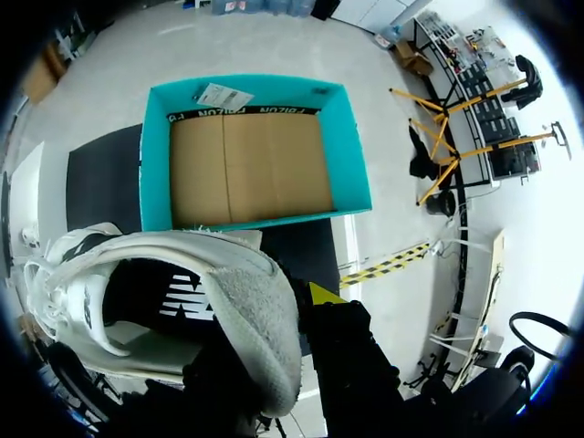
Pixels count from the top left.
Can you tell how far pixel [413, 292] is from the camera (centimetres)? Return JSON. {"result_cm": 163.4}
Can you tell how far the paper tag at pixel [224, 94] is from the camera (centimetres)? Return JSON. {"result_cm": 32.6}
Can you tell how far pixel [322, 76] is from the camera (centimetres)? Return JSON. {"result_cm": 139.8}
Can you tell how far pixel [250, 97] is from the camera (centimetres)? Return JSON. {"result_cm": 35.8}
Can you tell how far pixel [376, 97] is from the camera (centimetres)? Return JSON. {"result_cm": 157.3}
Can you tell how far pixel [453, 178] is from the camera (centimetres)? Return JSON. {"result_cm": 195.6}
